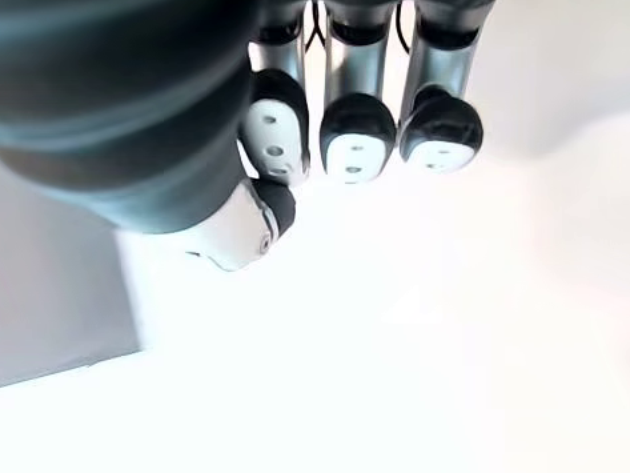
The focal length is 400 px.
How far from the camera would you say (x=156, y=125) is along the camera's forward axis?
61mm

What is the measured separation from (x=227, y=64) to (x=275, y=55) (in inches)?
2.66

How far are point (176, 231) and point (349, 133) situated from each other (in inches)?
2.53

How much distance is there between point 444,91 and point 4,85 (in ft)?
0.366

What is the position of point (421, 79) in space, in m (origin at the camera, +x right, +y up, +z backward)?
(0.033, 0.049, -0.125)

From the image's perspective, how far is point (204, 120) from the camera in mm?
65

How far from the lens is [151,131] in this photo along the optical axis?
61mm

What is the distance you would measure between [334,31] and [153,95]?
8.2cm

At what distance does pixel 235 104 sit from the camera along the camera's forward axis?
68 millimetres

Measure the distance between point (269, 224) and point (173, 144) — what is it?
0.069 m

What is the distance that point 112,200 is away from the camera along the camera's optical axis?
0.072 meters

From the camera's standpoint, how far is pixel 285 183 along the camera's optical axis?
5.87 inches

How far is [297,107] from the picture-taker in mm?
129

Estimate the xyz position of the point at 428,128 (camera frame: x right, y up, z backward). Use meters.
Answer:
(0.036, 0.034, -0.126)

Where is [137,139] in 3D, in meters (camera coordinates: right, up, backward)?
(-0.027, 0.015, -0.061)

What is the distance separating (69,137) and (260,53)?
7.9 cm

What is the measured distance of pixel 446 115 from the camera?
0.124m

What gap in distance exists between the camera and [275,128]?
0.432 ft
